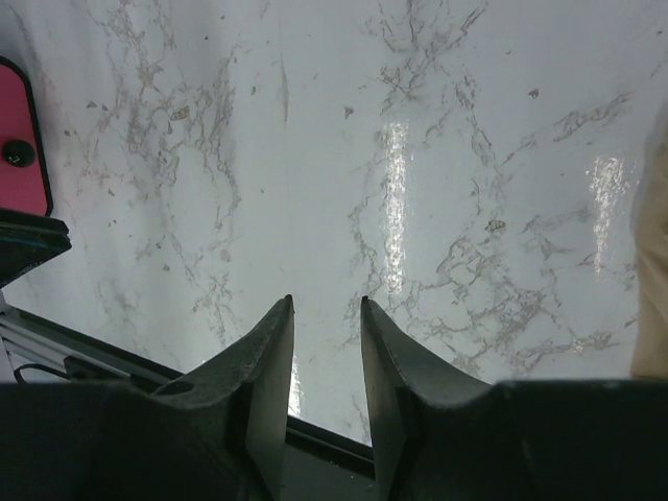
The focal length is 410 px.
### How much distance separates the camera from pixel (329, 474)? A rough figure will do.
About 42 cm

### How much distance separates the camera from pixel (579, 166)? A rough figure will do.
About 23 cm

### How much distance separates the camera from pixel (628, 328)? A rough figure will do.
About 25 cm

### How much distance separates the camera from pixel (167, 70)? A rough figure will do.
About 36 cm

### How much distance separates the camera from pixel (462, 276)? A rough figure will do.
About 29 cm

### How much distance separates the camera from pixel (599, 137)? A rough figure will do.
About 23 cm

